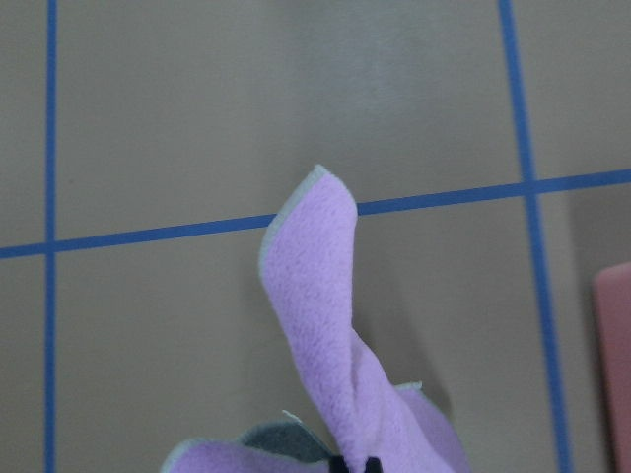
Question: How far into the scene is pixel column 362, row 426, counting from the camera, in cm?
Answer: approximately 17.3cm

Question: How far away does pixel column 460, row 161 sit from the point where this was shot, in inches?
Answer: approximately 13.9in

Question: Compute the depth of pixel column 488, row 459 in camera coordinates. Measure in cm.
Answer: approximately 32.9cm

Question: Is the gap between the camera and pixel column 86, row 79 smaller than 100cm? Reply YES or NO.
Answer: YES

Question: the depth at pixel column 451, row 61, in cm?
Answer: approximately 36.3cm

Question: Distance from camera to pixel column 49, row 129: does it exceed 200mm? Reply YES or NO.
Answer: YES

